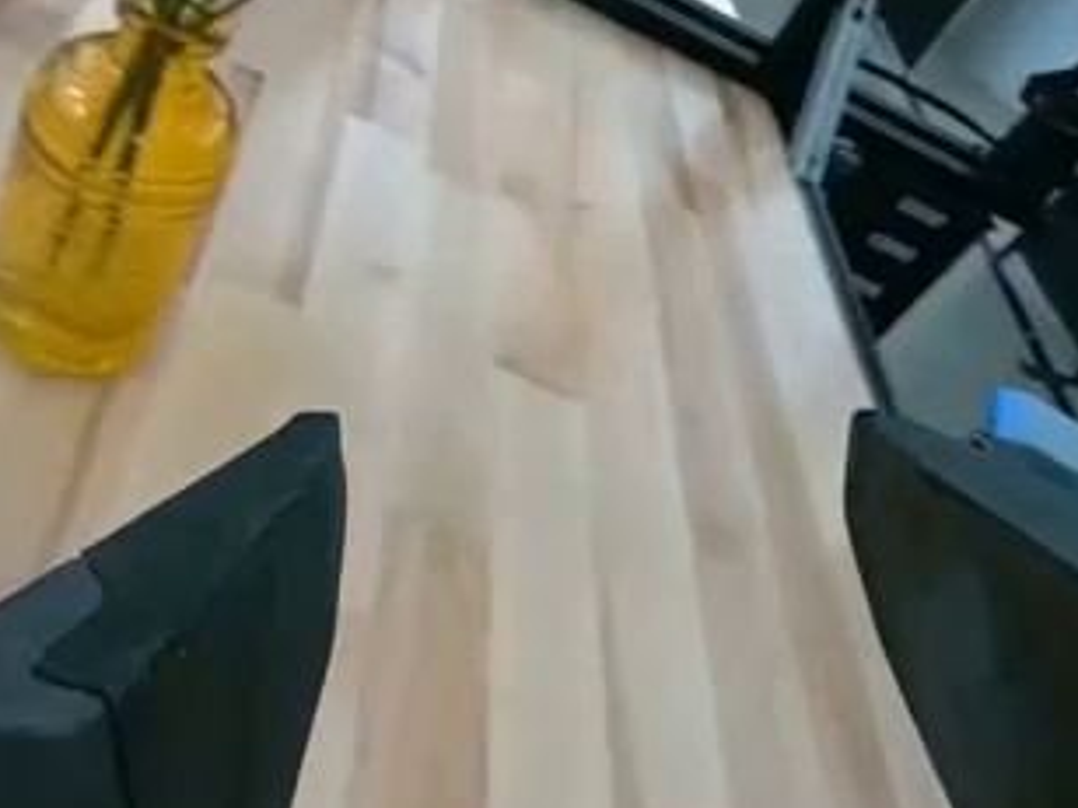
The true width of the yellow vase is 6 cm.
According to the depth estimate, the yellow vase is 33 cm from the camera.
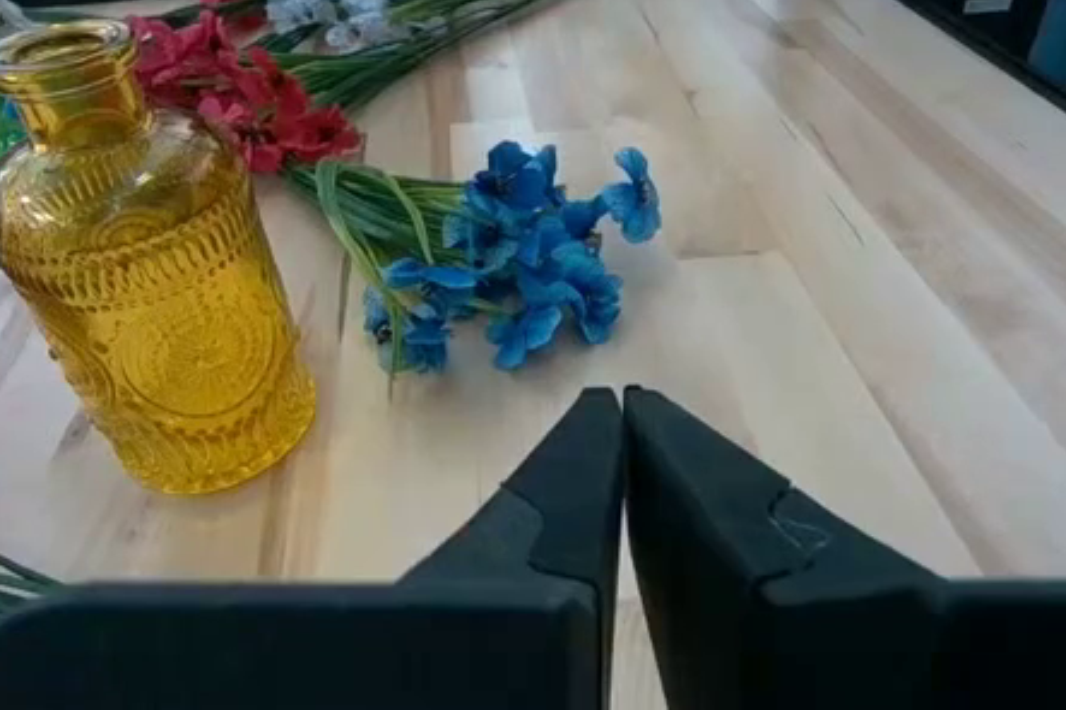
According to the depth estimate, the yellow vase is 19 cm from the camera.
